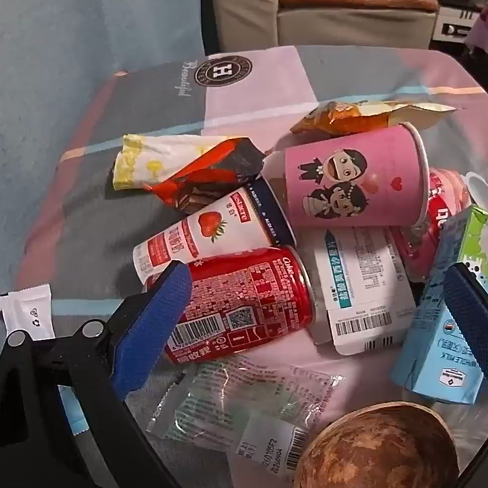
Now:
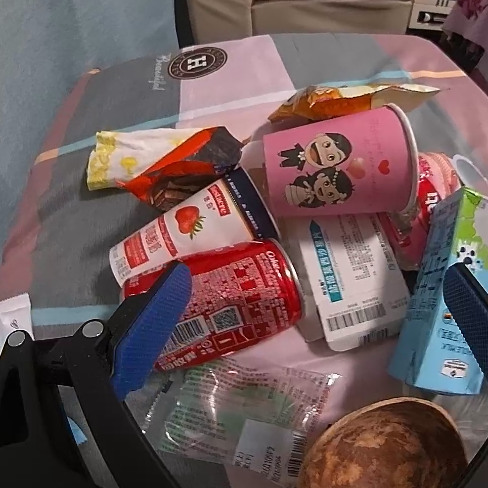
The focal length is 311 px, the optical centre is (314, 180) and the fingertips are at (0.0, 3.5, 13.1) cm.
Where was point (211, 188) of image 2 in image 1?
[233, 196]
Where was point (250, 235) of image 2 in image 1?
[268, 242]
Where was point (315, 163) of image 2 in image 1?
[332, 177]
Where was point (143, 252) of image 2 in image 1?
[166, 252]
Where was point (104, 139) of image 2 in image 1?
[131, 142]
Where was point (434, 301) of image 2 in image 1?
[437, 312]
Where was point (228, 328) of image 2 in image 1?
[242, 326]
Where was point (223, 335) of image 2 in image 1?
[237, 333]
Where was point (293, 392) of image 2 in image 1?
[299, 390]
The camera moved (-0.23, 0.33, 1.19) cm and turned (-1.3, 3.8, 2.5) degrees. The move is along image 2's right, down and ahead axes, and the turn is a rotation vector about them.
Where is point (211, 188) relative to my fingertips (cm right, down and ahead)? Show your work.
Match in image 1: (233, 196)
Lens distortion: small
Corrected for the turn = (233, 196) rotated by (1.3, -3.8, -2.5) degrees = (211, 193)
Parallax in y = 193 - 188 = 5 px, too small to triangulate
Estimated depth ~ 18.8 cm
Right of the camera ~ -6.5 cm
Down from the camera ~ 0.5 cm
Offset = (right, down, depth) - fingertips = (-6.5, 0.5, 18.8) - (0.0, 3.5, 13.1) = (-6.5, -3.0, 5.7) cm
Between the fingers? no
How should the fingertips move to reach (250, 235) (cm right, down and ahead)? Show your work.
Match in image 1: (268, 242)
Lens distortion: small
Corrected for the turn = (268, 242) rotated by (1.3, -3.8, -2.5) degrees = (250, 238)
Parallax in y = 238 - 235 = 3 px, too small to triangulate
Estimated depth ~ 18.2 cm
Right of the camera ~ -3.9 cm
Down from the camera ~ 3.3 cm
Offset = (right, down, depth) - fingertips = (-3.9, 3.3, 18.2) - (0.0, 3.5, 13.1) = (-3.9, -0.2, 5.1) cm
Between the fingers? no
